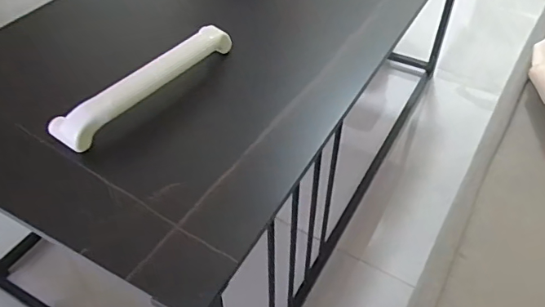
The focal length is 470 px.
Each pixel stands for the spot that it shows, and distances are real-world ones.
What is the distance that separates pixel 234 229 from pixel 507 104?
0.55 meters

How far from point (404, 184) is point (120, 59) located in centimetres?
70.6

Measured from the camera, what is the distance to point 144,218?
59.3 cm

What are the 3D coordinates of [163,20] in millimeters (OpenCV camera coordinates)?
(-228, -279, 982)

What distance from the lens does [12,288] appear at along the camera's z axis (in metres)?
0.91

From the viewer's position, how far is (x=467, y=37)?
5.084 feet

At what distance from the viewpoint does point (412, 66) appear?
57.91 inches

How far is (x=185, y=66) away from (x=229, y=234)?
0.26 meters

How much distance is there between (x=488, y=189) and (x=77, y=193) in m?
0.54

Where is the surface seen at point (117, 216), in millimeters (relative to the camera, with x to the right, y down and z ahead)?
(-187, 76, 565)

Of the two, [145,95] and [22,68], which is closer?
[145,95]

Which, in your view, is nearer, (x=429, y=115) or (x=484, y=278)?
(x=484, y=278)

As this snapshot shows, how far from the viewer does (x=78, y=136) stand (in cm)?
57.7

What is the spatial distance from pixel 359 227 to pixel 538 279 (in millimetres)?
478

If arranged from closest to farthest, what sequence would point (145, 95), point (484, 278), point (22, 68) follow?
1. point (484, 278)
2. point (145, 95)
3. point (22, 68)

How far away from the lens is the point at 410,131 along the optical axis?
4.180 ft

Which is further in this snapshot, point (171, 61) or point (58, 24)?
point (58, 24)

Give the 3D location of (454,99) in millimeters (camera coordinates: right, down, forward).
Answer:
(517, -154, 1337)

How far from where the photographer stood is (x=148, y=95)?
2.134 ft

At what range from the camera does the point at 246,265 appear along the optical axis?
0.78m

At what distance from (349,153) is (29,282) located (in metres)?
1.07

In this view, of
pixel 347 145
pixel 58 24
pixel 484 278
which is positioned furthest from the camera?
pixel 347 145

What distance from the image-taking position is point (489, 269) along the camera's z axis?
572 mm
